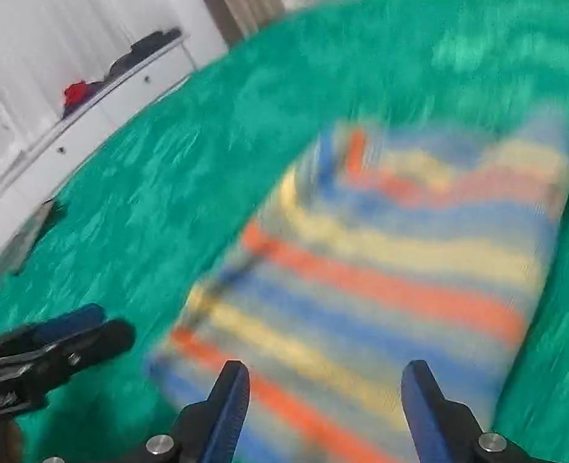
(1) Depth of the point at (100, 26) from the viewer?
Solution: It's roughly 2071 mm from the lens.
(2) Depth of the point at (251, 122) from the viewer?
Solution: It's roughly 469 mm from the lens.
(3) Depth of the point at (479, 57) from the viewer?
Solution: It's roughly 374 mm from the lens.
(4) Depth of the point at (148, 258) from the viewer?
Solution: It's roughly 342 mm from the lens.
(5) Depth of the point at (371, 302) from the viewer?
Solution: It's roughly 179 mm from the lens.
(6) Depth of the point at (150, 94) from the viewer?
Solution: It's roughly 1884 mm from the lens.
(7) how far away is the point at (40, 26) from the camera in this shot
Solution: Roughly 1827 mm from the viewpoint.
